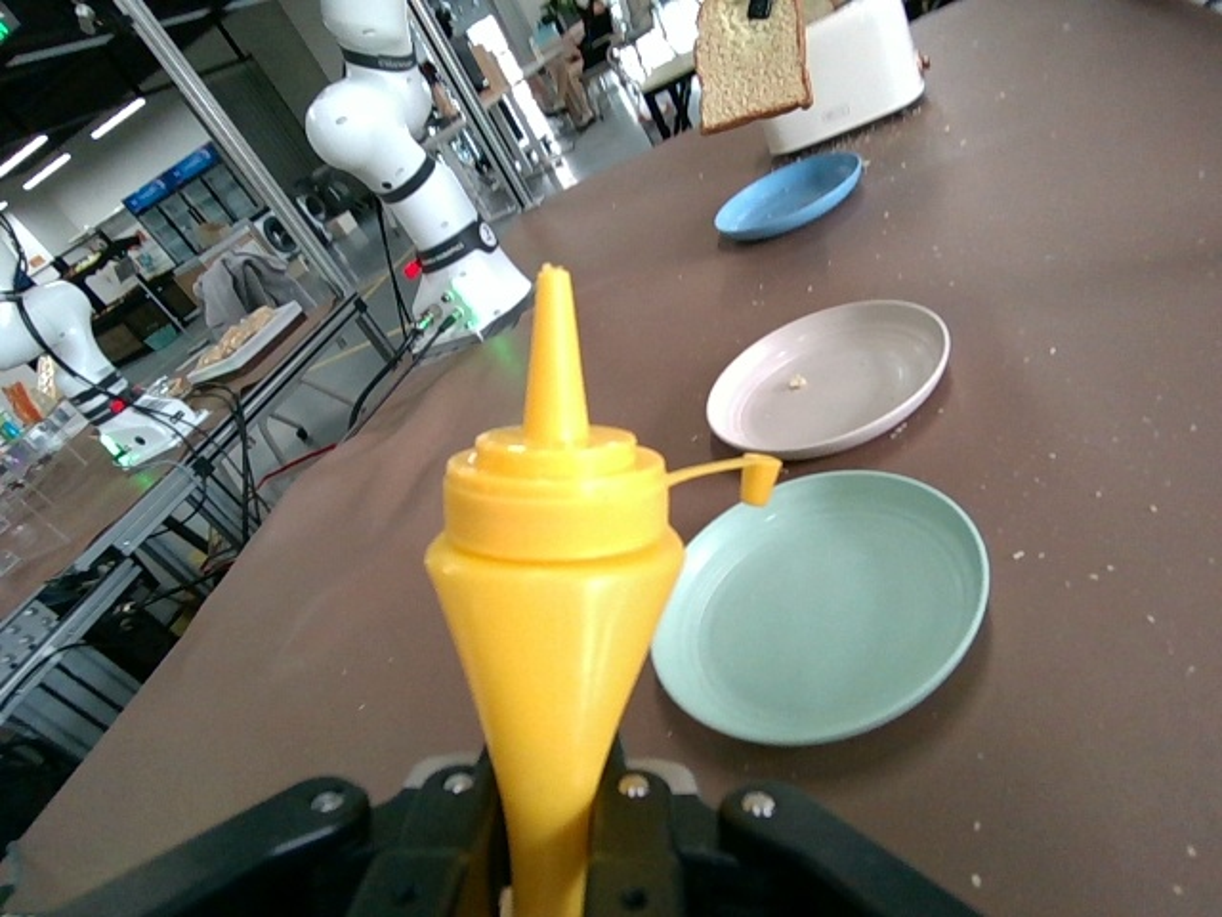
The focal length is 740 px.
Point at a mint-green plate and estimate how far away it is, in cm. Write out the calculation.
Location: (825, 606)
Edge pixels: (663, 685), (978, 534)
Size in the image = sqrt((978 - 663)**2 + (685 - 534)**2) = 349 px
Physical size ~ 19.2 cm
Depth = focal length * physical size / size in the image = 740 * 19.2 / 349 = 40.7 cm
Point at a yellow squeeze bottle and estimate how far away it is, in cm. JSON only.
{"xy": [554, 564], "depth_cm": 11.2}
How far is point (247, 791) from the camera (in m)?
0.57
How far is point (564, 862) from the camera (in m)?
0.12
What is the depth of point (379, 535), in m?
0.80
